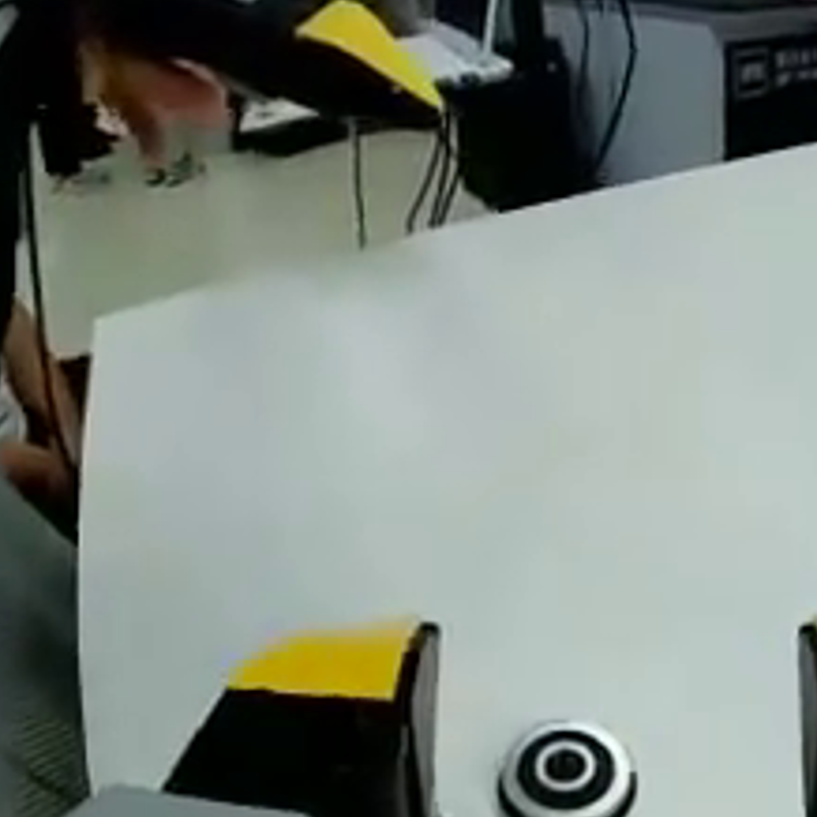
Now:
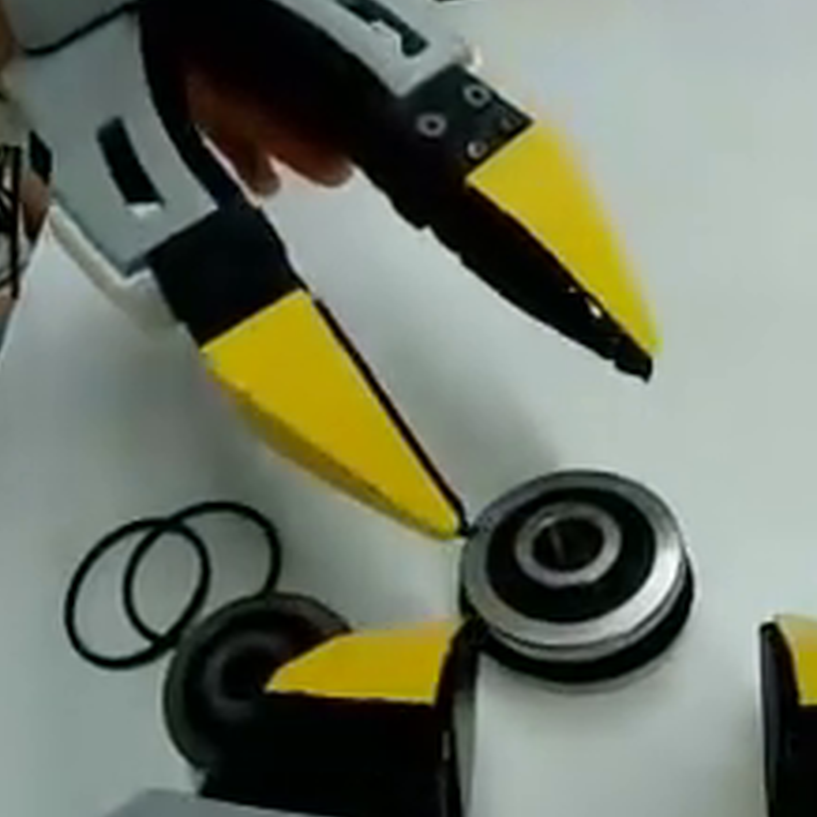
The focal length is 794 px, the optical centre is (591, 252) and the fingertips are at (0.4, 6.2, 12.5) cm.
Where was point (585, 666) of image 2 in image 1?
out of view
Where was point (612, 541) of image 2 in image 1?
[591, 766]
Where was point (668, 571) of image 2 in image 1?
[624, 779]
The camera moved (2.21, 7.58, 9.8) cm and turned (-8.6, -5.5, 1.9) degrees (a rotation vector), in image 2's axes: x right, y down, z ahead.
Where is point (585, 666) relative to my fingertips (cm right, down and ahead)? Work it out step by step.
In image 1: out of view, so can't triangulate
Depth by eye ≈ 12.5 cm
Right of the camera ≈ -0.1 cm
Down from the camera ≈ 7.2 cm
Offset = (right, down, depth) - fingertips = (-0.1, 7.2, 12.5) - (0.4, 6.2, 12.5) = (-0.5, 1.0, 0.0) cm
Would closing now pinch that exact spot? maybe
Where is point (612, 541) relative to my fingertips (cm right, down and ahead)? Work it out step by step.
In image 1: (591, 766)
Lens distortion: too large to triangulate
Depth by eye ≈ 13.6 cm
Right of the camera ≈ 0.4 cm
Down from the camera ≈ 5.2 cm
Offset = (right, down, depth) - fingertips = (0.4, 5.2, 13.6) - (0.4, 6.2, 12.5) = (0.0, -1.0, 1.1) cm
Would closing now pinch that exact spot? maybe
